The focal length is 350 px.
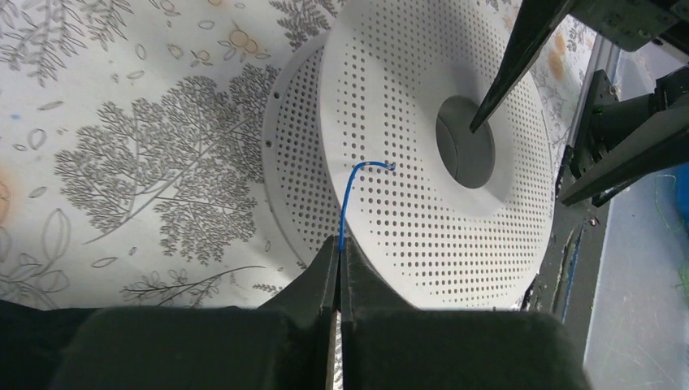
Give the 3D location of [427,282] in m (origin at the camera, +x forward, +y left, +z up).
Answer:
(0.164, -0.038, -0.039)

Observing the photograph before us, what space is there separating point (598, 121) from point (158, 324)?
550mm

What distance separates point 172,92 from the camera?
174 millimetres

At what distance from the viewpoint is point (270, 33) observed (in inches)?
8.24

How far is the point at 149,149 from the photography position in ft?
0.541

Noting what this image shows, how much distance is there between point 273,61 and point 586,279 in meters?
0.418

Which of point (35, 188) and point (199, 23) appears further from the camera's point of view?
point (199, 23)

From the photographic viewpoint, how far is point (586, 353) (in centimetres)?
38.3

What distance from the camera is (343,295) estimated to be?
0.284 ft

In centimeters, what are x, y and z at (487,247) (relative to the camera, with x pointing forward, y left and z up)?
(19.6, -8.0, -2.7)

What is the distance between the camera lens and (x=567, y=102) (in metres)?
0.442

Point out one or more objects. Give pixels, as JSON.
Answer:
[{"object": "thin blue cable", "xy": [347, 191]}]

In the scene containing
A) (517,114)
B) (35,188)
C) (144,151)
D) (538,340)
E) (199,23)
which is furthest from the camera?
(517,114)

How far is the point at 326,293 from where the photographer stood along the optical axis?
86 millimetres

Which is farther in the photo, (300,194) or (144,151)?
(300,194)

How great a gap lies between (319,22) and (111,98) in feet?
0.447

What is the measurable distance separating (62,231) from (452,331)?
16.9cm

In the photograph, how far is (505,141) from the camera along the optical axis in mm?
222
